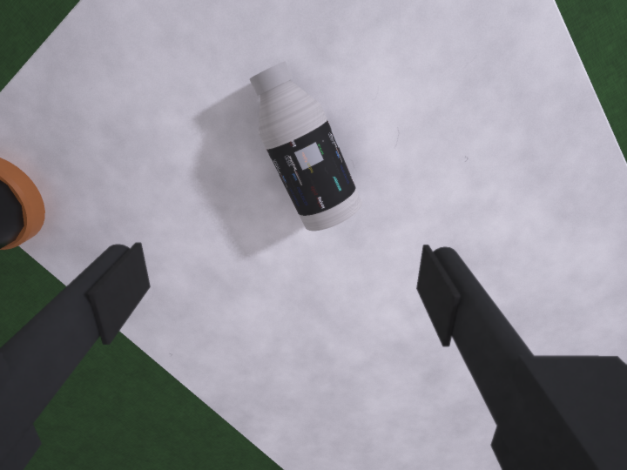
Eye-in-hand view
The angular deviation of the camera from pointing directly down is 25°.
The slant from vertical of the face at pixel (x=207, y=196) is 90°.
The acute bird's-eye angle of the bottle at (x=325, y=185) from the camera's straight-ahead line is 28°.
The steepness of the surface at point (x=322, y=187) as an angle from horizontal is 10°.
